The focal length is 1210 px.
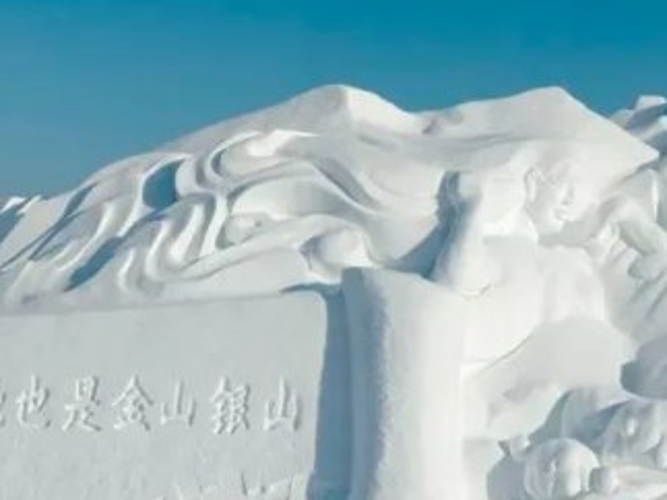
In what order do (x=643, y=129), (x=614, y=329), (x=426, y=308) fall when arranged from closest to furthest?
(x=426, y=308), (x=614, y=329), (x=643, y=129)

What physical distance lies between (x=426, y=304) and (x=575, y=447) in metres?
1.05

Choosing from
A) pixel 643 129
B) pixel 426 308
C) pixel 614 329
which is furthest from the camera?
pixel 643 129

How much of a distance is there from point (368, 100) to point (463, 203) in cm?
203

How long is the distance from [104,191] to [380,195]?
2.10 metres

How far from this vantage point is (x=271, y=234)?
7.18 m

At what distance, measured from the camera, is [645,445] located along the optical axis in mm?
6099

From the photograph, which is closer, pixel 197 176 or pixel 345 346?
pixel 345 346

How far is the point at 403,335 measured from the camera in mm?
6032

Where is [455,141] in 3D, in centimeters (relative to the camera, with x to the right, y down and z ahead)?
(81, -72, 803)

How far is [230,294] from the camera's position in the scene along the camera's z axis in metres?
6.92

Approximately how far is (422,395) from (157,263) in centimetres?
205

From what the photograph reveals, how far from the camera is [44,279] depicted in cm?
764

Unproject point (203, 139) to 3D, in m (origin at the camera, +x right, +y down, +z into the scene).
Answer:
(-0.95, -0.81, 8.93)

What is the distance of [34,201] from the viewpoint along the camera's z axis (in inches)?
338

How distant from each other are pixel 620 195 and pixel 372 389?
2469 mm

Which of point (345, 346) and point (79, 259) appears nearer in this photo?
point (345, 346)

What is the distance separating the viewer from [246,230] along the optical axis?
7.26 meters

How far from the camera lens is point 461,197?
6849 mm

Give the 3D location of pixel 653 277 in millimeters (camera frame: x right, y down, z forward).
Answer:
(1933, 168, 7312)

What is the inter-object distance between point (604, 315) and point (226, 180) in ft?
8.16

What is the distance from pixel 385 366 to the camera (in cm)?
603
